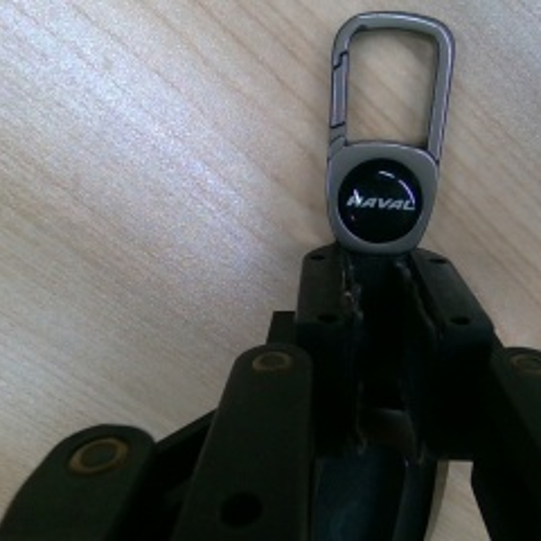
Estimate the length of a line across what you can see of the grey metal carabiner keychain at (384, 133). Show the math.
True span ≈ 2.1 cm
Endpoints: (329, 131), (439, 136)
Span in pixels = sqrt((439 - 329)^2 + (136 - 131)^2) = 110 px
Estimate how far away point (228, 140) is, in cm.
9.6
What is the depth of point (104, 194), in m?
0.10
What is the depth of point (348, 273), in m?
0.08
